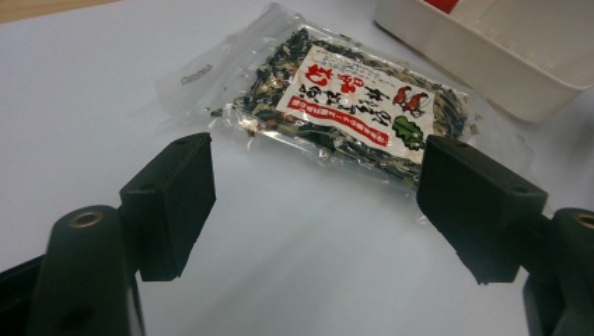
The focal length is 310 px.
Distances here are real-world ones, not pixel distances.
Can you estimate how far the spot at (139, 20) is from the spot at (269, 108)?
15.8 cm.
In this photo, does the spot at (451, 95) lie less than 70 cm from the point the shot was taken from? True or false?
True.
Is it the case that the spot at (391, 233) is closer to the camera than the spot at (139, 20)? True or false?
True.
